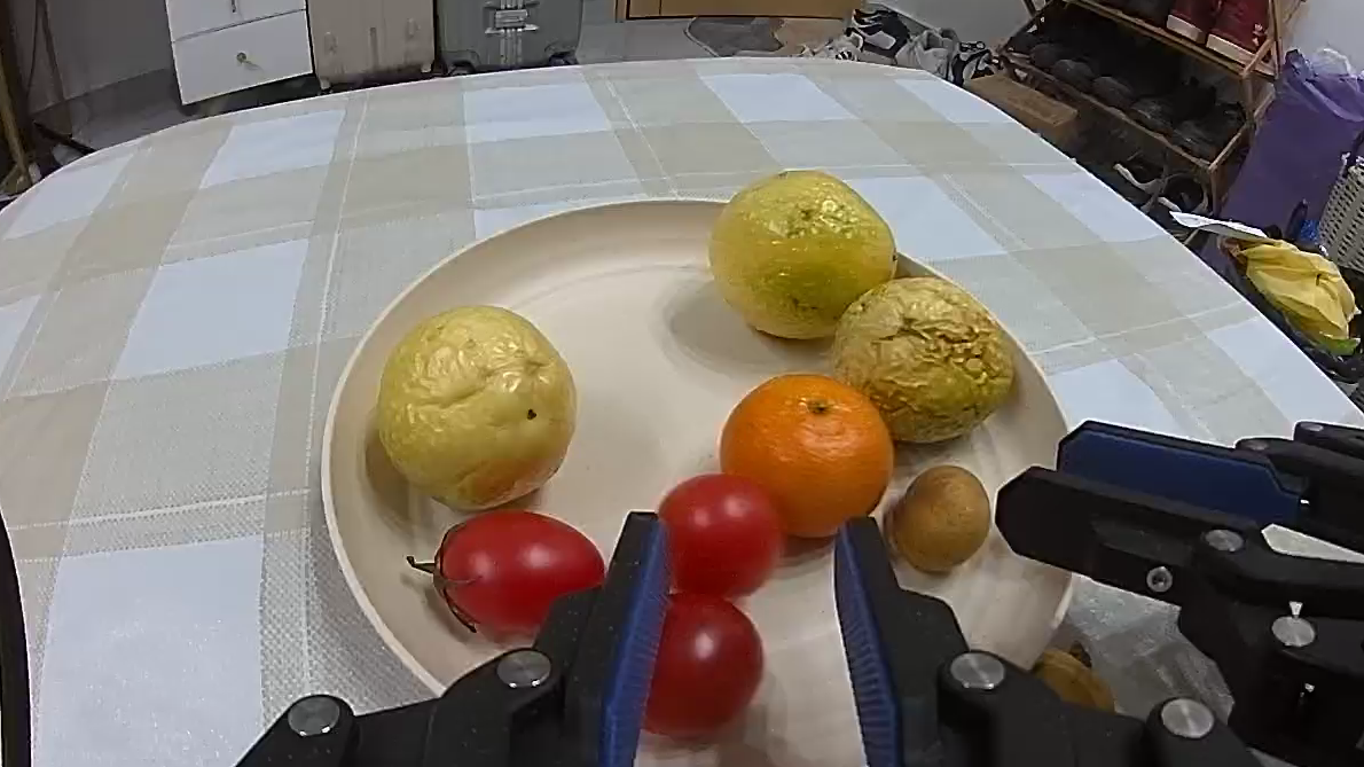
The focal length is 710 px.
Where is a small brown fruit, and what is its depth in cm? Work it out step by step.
Location: (939, 516)
Edge pixels: (907, 564), (975, 476)
Span in pixels = √((975 - 907)² + (564 - 476)²) = 111 px
True span ≈ 3.5 cm
Depth = focal length × true span / span in pixels = 710 × 3.5 / 111 = 22.4 cm
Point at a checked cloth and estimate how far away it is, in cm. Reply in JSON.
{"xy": [232, 274], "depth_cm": 29.2}
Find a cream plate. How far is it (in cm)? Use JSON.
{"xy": [586, 274], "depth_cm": 30.7}
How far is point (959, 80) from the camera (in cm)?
234.8
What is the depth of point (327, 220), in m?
0.339
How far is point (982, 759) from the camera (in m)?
0.064
